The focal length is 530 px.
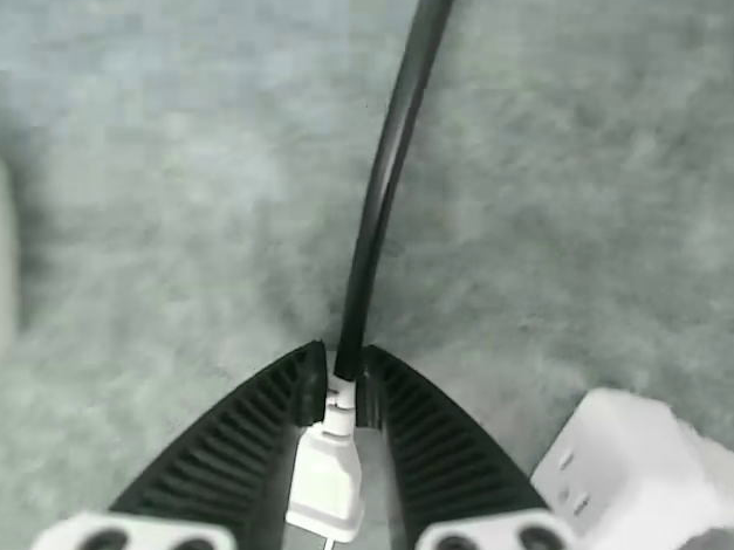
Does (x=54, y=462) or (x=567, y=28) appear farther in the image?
(x=54, y=462)

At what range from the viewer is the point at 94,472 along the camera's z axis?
5.92 inches

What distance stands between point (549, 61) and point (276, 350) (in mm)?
85

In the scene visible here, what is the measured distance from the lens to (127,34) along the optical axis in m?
0.096

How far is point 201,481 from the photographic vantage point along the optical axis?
8.6cm

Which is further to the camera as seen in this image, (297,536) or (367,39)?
(297,536)

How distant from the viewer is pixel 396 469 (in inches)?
3.62

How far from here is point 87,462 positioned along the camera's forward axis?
0.487 feet

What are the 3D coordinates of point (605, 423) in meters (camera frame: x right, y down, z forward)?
(0.053, 0.033, 0.117)

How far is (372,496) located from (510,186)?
0.310ft

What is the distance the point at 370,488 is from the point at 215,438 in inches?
2.57

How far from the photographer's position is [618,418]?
0.382 ft

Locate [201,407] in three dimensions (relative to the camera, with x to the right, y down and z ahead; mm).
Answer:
(-42, 34, 137)

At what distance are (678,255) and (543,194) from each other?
33mm

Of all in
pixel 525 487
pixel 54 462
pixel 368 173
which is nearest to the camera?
pixel 525 487

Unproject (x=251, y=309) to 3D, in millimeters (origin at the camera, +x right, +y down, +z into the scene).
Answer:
(-27, 8, 122)

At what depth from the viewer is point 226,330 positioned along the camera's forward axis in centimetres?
12.5

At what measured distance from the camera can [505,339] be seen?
123mm

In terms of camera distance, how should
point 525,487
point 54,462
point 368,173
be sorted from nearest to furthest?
point 525,487, point 368,173, point 54,462

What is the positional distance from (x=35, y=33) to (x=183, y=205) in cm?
3.9

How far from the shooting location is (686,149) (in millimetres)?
100

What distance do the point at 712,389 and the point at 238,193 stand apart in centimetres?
12.0

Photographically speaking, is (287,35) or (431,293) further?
(431,293)
